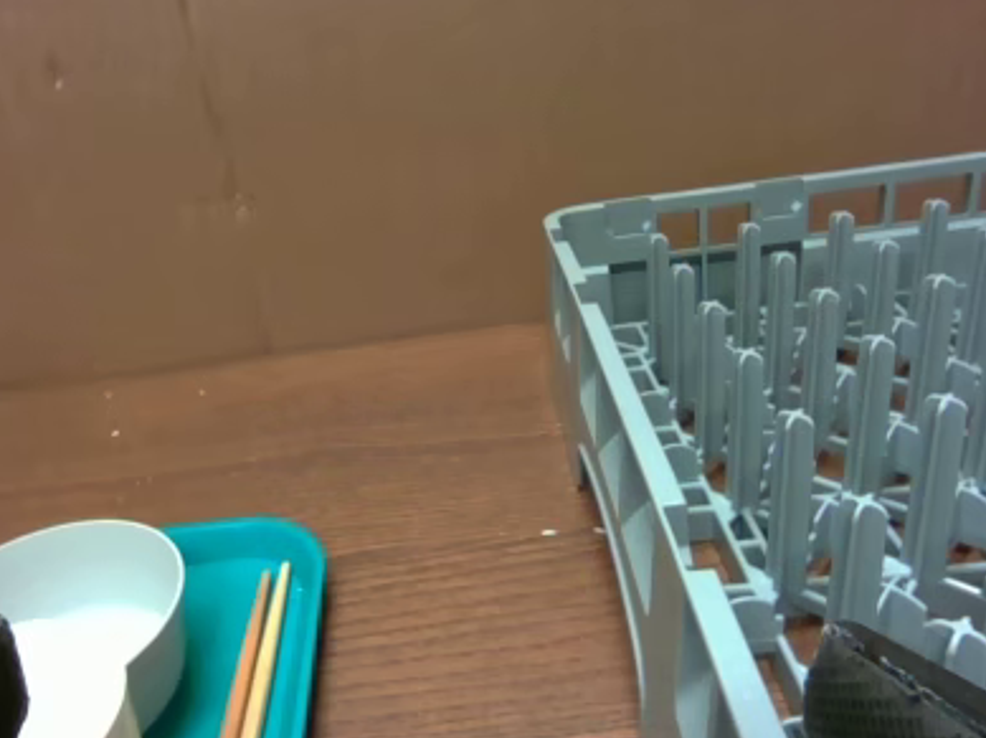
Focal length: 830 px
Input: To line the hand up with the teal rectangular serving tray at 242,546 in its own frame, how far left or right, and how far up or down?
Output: Left 0.086 m, down 0.184 m.
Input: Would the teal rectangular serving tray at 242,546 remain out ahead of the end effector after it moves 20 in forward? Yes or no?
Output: No.
